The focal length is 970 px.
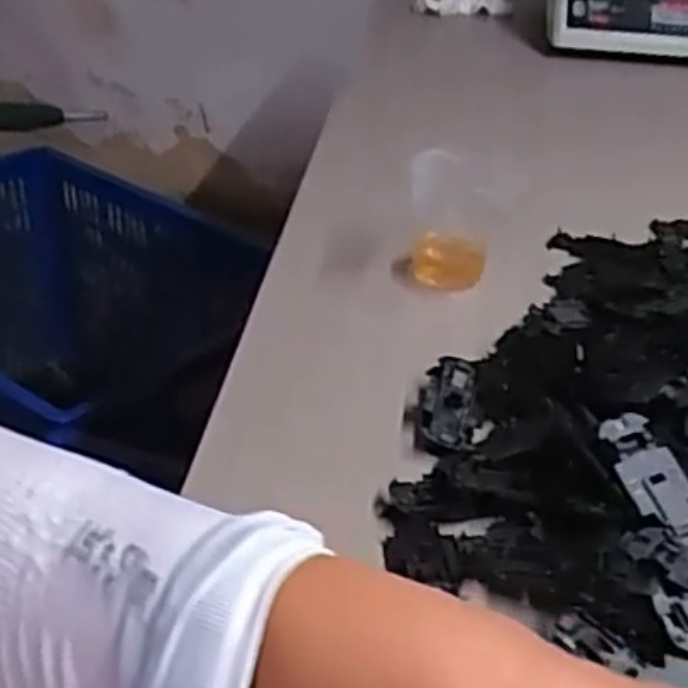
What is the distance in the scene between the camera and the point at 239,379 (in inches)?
59.99

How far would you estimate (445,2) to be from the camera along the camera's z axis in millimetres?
1286

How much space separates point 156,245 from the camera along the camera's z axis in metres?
1.586

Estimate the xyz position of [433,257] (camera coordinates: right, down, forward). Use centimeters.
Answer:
(5.9, -5.6, 63.9)

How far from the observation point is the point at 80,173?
1.611m

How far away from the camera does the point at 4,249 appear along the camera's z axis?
166.1 centimetres

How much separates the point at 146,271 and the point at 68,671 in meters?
1.392

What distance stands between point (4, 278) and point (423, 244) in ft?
3.956

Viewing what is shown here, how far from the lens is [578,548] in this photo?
0.397 m

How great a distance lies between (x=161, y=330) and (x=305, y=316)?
309 mm

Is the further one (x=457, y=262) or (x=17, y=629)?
(x=457, y=262)

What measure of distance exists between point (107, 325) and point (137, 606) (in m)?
1.457

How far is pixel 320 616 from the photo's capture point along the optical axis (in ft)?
0.791

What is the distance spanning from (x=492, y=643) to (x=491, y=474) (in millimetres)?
212

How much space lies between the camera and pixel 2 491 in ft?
0.908

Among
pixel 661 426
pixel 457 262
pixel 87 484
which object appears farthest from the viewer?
pixel 457 262

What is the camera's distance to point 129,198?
156.8 cm

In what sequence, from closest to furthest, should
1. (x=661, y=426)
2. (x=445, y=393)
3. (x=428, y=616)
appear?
(x=428, y=616) < (x=661, y=426) < (x=445, y=393)

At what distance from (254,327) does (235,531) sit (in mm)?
1210

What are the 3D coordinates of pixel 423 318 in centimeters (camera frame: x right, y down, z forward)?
(10.8, -3.3, 131.3)

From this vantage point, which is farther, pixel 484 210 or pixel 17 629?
pixel 484 210

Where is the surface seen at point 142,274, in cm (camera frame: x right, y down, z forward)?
(-33.1, -11.2, 161.0)
